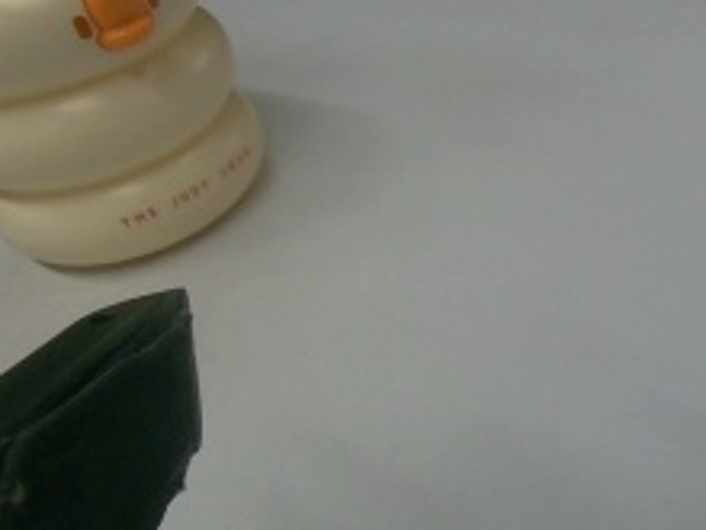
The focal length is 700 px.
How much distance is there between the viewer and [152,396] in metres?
0.079

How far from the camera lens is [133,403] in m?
0.076

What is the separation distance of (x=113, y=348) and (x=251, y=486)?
4.37 inches

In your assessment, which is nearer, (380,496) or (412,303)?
(380,496)

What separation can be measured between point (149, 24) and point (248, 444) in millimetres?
127

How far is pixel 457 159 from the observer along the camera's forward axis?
26.7cm

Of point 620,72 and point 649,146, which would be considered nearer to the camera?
point 649,146

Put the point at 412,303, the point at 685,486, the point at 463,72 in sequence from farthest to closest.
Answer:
the point at 463,72 > the point at 412,303 > the point at 685,486

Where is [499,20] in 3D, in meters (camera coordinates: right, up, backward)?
(0.076, 0.127, -0.358)

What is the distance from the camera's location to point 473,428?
0.565ft

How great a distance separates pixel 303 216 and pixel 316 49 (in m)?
0.151

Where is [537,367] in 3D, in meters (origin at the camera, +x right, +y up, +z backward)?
(0.049, -0.027, -0.181)

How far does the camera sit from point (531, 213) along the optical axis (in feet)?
0.759

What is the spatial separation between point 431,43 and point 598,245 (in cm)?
18.3

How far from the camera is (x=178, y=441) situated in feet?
0.278

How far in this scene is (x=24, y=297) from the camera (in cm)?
26.5

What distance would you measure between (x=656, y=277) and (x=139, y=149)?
166 mm

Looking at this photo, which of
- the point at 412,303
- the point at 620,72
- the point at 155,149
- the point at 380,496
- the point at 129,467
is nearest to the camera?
the point at 129,467

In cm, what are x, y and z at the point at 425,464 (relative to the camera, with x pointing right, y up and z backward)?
(1.8, -4.9, -16.9)

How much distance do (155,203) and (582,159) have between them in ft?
0.493

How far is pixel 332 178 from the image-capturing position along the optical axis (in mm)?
278

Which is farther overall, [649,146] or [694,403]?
[649,146]

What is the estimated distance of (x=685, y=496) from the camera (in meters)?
0.143
